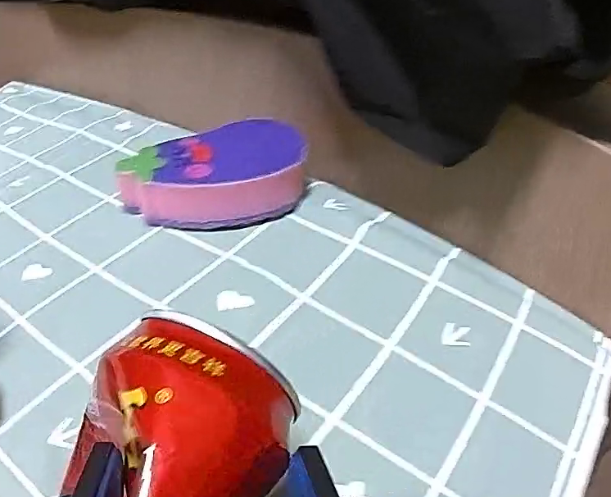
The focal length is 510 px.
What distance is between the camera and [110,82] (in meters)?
0.41

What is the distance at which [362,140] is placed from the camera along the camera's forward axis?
0.30 meters

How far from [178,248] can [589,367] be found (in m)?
0.22

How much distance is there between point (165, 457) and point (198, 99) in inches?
12.31

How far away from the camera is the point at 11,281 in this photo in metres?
0.23

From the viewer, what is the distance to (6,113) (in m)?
0.40

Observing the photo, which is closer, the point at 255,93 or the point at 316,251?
the point at 316,251

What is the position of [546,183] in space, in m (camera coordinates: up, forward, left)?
(0.038, 0.245, -0.129)

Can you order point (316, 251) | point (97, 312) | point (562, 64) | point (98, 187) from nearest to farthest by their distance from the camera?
point (562, 64), point (97, 312), point (316, 251), point (98, 187)

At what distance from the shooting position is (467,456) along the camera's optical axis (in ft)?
0.60

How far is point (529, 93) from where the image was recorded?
231 millimetres

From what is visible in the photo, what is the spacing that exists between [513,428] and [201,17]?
0.31m

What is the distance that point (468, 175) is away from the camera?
27.1 centimetres

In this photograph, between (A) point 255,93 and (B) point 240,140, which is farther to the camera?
(A) point 255,93

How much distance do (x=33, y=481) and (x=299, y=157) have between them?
0.21 m

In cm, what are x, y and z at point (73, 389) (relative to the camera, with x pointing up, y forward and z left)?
(-5.7, 18.4, 9.4)

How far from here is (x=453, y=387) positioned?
209 mm

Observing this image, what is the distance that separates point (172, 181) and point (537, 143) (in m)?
0.19

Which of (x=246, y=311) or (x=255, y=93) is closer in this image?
(x=246, y=311)

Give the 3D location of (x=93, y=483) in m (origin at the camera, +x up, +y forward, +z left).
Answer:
(-0.044, 0.081, 0.039)

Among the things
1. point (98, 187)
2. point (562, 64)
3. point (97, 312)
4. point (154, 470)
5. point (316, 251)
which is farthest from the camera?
point (98, 187)

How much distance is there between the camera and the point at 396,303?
244 mm

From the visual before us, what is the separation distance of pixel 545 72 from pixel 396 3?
7.9cm
